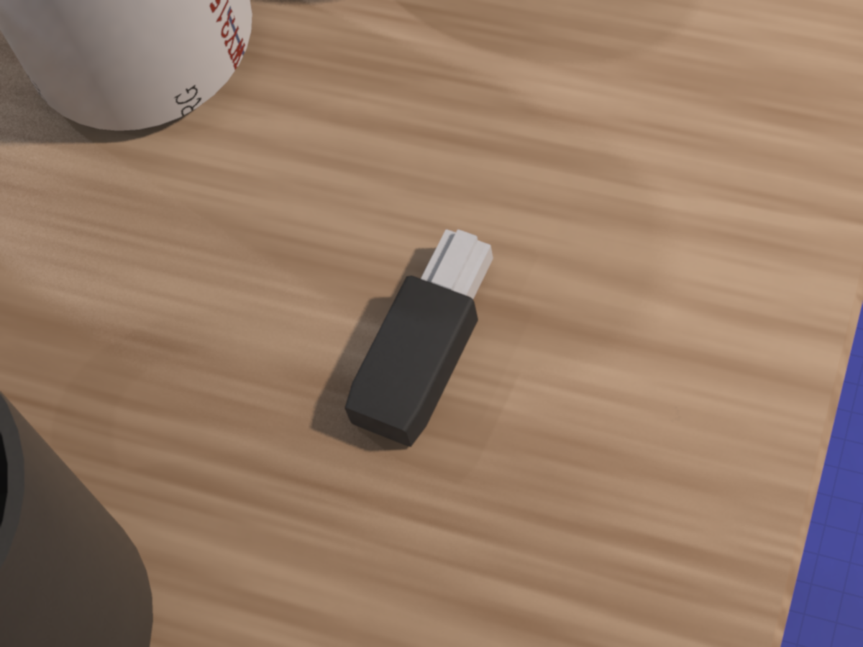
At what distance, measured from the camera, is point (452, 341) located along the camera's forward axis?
38.7 cm

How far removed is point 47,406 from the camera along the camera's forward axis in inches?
15.94

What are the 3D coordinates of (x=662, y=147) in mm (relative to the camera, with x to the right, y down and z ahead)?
(56, -43, 415)

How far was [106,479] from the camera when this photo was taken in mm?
395

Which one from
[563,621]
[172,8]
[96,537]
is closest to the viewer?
[96,537]

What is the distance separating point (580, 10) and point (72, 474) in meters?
0.18

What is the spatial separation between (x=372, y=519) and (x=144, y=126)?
118 millimetres

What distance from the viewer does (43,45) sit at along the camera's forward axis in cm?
39.8

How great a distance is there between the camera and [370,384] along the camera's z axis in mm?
384

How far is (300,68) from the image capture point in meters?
0.44

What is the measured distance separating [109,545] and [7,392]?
7.1 centimetres

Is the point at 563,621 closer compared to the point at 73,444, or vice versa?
the point at 563,621

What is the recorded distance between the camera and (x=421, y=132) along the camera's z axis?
425 mm

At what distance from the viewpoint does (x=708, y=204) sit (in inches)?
16.02

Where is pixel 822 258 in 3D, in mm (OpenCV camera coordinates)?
(91, -15, 397)

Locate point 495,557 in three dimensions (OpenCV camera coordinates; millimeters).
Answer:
(14, 52, 376)

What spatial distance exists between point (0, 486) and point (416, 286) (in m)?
0.10

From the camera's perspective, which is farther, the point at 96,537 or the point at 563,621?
the point at 563,621

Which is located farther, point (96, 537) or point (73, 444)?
point (73, 444)

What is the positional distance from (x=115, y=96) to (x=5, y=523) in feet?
0.48

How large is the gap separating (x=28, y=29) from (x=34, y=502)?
134 mm

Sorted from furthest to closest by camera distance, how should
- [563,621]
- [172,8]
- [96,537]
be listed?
[172,8], [563,621], [96,537]

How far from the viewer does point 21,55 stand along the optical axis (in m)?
0.41
